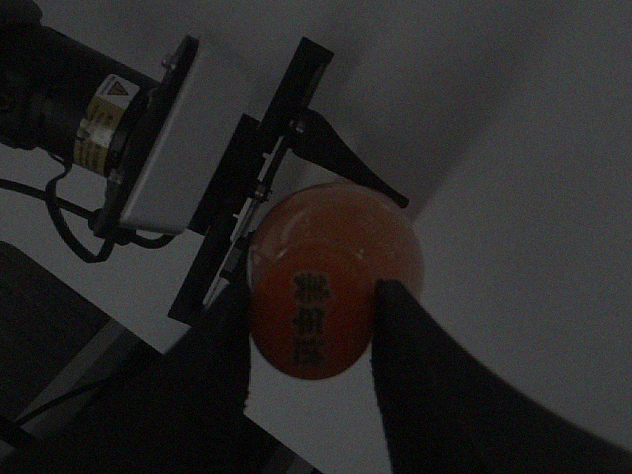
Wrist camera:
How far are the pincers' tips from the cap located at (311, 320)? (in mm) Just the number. 10
